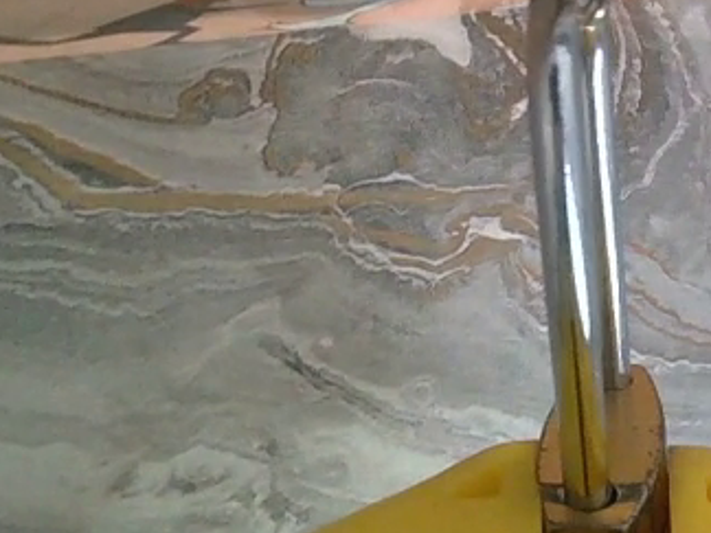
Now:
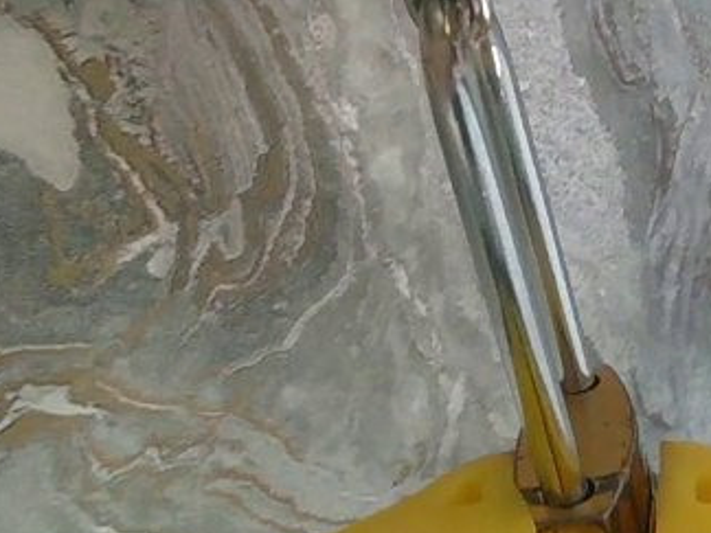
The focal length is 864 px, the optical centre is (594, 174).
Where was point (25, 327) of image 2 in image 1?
[462, 173]
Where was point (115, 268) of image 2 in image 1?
[511, 124]
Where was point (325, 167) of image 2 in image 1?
[645, 29]
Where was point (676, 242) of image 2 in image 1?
out of view
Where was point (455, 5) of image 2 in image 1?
moved
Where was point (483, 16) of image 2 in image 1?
moved
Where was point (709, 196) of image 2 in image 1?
out of view
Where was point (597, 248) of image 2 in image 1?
out of view
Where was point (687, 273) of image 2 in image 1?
out of view
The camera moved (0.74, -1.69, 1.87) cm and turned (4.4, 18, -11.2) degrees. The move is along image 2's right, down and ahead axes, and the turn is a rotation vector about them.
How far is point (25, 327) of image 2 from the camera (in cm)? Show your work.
In image 1: (462, 173)
Lens distortion: too large to triangulate
Depth by eye ≈ 10.3 cm
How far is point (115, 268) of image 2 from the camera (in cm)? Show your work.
In image 1: (511, 124)
Lens distortion: small
With the camera's turn undone = (511, 124) rotated by (-4.4, -18, 11.2) degrees = (227, 145)
Disparity in y = 145 - 268 = -123 px
Pixels from centre = 145 - 174 = -29 px
Depth = (focal length · move down - pixels from centre · move ahead) / disparity = (864 · (-1.69) - (-29) · 1.87) / (-123) = (-1460.16 - (-54.23)) / (-123) = -1405.93 / (-123) = 11.4 cm
